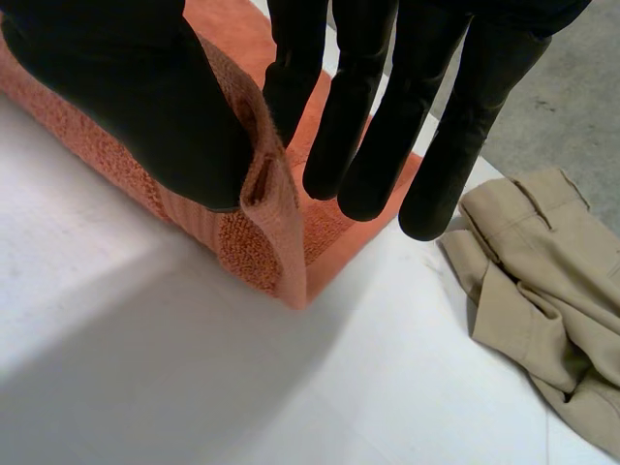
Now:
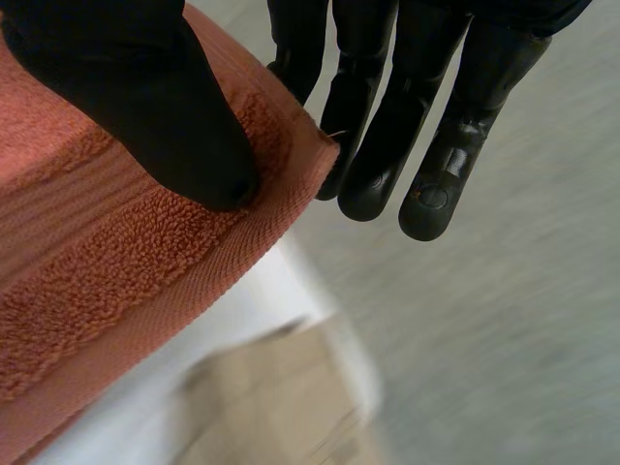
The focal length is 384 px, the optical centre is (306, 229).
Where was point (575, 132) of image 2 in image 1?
out of view
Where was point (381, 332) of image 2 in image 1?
[600, 190]
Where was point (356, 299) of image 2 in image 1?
[559, 162]
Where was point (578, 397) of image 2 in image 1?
out of view
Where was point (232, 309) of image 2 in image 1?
hidden
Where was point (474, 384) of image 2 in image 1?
out of view
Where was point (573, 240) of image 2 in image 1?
out of view
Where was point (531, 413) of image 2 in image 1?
out of view
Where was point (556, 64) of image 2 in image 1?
out of view
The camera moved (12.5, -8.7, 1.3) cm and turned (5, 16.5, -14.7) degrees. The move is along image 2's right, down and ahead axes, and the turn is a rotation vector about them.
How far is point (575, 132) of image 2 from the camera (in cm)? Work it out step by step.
In image 1: out of view, so can't triangulate
Estimated depth ≈ 49.0 cm
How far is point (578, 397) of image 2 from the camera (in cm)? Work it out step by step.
In image 1: out of view, so can't triangulate
Estimated depth ≈ 55.7 cm
